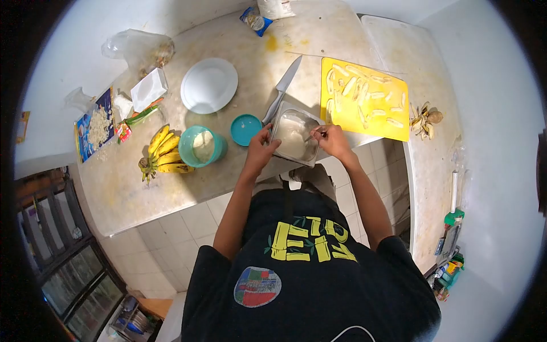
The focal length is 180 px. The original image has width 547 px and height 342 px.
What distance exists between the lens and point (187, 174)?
23.00 inches

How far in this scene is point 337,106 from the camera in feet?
1.971

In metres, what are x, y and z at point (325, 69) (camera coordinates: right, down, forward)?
(0.164, -0.401, 0.579)

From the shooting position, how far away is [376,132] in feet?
2.042

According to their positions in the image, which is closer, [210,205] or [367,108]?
[367,108]

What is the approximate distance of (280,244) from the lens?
323mm

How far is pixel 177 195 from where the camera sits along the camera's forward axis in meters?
0.590

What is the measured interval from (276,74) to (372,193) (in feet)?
1.707

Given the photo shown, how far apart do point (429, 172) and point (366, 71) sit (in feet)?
2.050

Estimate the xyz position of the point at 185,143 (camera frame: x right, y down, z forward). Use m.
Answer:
(-0.278, -0.084, 0.438)

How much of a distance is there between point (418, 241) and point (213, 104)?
4.225 ft

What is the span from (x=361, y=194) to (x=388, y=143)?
1.271 m

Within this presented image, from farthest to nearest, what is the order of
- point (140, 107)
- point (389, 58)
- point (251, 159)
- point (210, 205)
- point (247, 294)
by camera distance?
1. point (210, 205)
2. point (389, 58)
3. point (140, 107)
4. point (251, 159)
5. point (247, 294)

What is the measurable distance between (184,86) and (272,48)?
1.201ft

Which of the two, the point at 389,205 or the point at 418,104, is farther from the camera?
the point at 389,205

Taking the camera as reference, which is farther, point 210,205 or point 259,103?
point 210,205

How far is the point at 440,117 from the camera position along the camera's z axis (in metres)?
0.601

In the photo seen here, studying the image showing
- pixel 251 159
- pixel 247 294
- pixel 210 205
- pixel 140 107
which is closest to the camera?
pixel 247 294

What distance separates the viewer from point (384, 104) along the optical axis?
0.606 m

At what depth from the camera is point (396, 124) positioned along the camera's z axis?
62.0 cm

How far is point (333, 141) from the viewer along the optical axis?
459 mm

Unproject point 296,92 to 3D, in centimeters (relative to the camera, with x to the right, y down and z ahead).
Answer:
(5.0, -30.0, 59.9)

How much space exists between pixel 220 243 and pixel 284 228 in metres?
0.169
